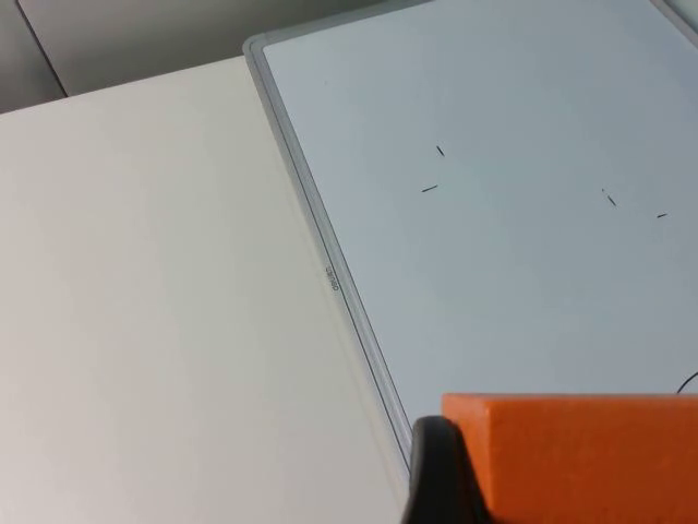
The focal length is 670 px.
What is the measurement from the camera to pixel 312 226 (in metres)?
0.518

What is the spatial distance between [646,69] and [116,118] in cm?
47.1

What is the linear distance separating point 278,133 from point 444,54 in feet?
0.570

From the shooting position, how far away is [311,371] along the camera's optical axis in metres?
0.452

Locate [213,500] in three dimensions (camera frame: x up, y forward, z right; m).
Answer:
(-0.137, 0.407, -0.085)

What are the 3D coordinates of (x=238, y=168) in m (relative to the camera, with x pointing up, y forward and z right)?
(0.089, 0.564, -0.097)

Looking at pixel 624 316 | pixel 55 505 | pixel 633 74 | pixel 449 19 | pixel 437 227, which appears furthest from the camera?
pixel 449 19

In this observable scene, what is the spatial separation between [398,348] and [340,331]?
0.044 metres

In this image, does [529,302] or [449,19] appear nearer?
[529,302]

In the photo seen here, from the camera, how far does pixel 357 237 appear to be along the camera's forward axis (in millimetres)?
506

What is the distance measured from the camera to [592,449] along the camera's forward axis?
0.090 m

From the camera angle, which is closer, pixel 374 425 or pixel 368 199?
pixel 374 425

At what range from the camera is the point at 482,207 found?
51.2cm

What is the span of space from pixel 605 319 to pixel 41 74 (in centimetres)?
57.2

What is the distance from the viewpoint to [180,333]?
47.6cm

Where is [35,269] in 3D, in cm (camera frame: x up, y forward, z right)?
(0.4, 51.7, -24.3)

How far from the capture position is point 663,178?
51.6 cm

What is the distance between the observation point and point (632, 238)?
19.17 inches

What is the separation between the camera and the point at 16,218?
1.797 ft

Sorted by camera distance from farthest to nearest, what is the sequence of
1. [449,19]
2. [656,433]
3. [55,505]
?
1. [449,19]
2. [55,505]
3. [656,433]

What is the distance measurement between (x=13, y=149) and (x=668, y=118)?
0.559m

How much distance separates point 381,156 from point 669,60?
0.897ft

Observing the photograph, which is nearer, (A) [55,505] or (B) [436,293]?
(A) [55,505]
